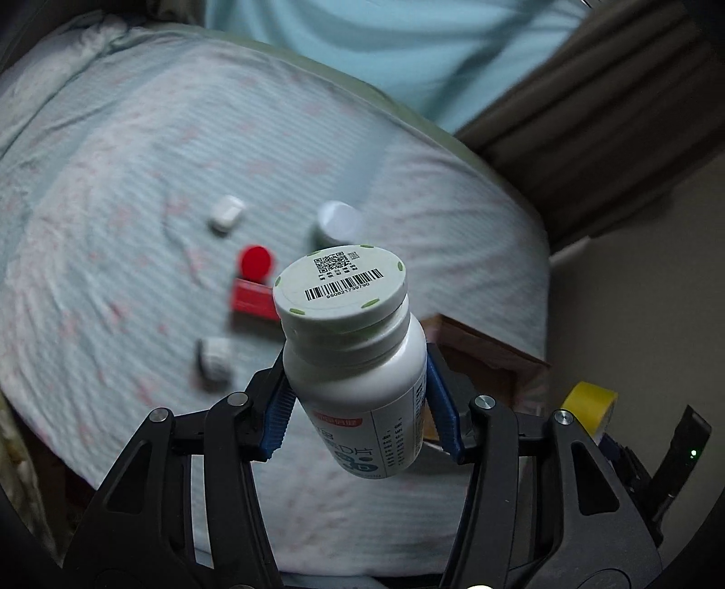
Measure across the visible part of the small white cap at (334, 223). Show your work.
True size ≈ 7.4 cm
Edges: (317, 223), (363, 223)
Size in the image = 363 − 317 = 46 px
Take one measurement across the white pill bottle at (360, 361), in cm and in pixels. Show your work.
True size ≈ 4.6 cm
Edges: (285, 373), (426, 352)
Size in the image = √((426 − 285)² + (373 − 352)²) = 143 px
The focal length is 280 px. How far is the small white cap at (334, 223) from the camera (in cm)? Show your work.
Distance from the camera = focal length × true size / size in the image = 280 × 7.4 / 46 = 45.0 cm
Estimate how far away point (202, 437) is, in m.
0.060
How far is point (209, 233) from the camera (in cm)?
37.6
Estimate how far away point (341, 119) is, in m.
0.545
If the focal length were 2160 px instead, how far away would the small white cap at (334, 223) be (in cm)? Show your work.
Distance from the camera = focal length × true size / size in the image = 2160 × 7.4 / 46 = 347.5 cm
